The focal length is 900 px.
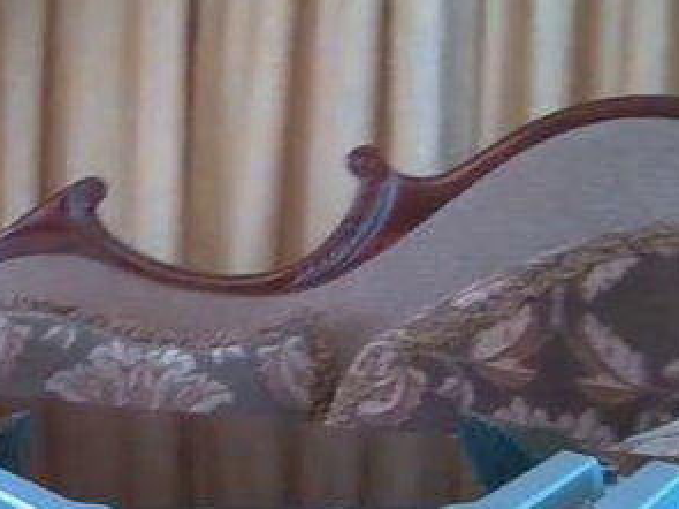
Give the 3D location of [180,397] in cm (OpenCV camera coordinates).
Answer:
(-27.3, 24.4, 152.8)

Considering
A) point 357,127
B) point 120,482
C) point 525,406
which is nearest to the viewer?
point 120,482

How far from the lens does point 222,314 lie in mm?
1716

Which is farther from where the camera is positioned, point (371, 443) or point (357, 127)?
point (357, 127)

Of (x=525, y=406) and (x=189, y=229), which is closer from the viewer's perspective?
(x=525, y=406)

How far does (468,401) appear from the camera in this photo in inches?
57.52

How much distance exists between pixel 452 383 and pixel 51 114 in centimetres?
139.9

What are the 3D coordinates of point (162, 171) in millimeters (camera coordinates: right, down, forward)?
(-460, -215, 2293)

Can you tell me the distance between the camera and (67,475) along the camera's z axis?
49.6 cm

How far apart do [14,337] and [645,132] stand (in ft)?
3.879

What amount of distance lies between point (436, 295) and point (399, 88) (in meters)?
0.742

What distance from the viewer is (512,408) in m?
1.454

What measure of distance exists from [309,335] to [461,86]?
0.891m

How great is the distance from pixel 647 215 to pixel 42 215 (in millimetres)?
1149

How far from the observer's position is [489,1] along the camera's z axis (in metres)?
2.237

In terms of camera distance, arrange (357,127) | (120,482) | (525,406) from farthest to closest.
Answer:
1. (357,127)
2. (525,406)
3. (120,482)

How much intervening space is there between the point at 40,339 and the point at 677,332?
103.7cm

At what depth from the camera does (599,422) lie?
56.76 inches

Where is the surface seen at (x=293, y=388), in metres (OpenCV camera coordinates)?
(-0.083, 0.229, 1.568)

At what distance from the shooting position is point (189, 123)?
2.278 m

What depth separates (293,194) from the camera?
2314 millimetres

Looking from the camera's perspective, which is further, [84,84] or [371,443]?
[84,84]

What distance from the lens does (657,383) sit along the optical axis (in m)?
1.440
